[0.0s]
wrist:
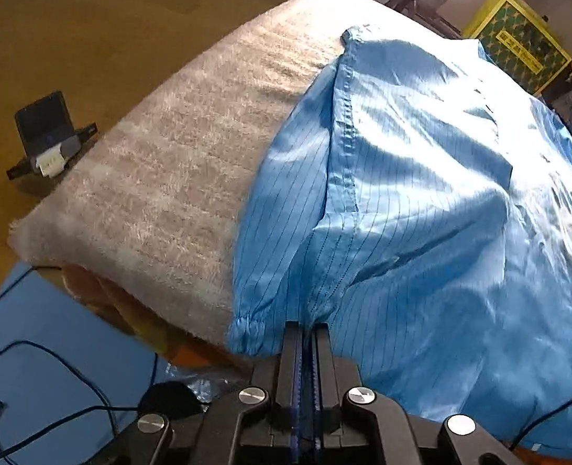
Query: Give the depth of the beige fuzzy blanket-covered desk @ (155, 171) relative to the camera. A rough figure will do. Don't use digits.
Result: Nineteen centimetres.
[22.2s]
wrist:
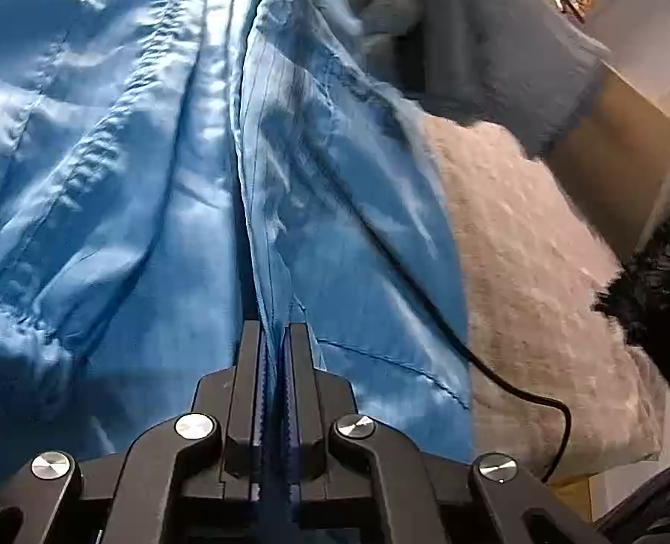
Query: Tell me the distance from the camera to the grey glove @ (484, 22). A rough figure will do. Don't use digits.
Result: Seventeen centimetres.
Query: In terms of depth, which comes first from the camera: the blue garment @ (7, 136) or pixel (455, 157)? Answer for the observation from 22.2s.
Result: The blue garment @ (7, 136).
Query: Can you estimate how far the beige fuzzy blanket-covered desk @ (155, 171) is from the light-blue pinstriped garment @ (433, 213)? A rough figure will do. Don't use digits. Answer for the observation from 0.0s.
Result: Seventeen centimetres.
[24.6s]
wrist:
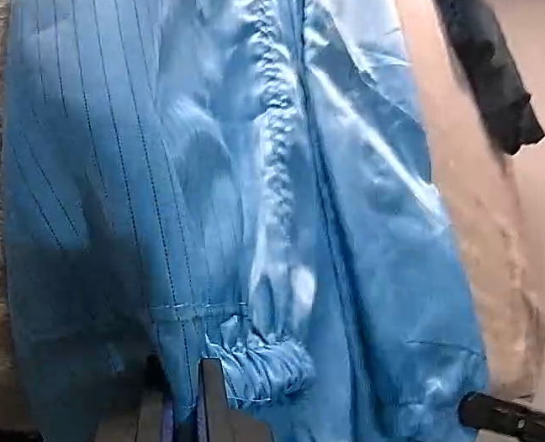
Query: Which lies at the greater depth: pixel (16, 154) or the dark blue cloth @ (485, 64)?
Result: The dark blue cloth @ (485, 64).
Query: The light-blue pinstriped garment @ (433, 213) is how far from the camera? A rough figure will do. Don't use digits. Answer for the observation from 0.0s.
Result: Seventeen centimetres.
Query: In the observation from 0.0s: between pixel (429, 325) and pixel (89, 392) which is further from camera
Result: Pixel (89, 392).
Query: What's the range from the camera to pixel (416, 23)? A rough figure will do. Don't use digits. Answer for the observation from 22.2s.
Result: Eighteen centimetres.
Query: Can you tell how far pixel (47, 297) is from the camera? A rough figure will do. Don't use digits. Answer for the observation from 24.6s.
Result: Thirteen centimetres.
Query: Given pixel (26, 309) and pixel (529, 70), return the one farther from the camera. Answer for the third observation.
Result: Pixel (529, 70).
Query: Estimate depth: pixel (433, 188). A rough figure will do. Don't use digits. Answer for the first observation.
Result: Nineteen centimetres.
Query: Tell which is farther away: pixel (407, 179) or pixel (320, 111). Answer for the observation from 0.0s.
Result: Pixel (320, 111).
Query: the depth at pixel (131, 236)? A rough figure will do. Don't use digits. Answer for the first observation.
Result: Sixteen centimetres.
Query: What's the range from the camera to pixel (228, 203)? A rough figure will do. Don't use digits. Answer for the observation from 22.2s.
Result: Fifteen centimetres.
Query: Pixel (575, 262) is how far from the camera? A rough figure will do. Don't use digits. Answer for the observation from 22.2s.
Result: Forty-seven centimetres.
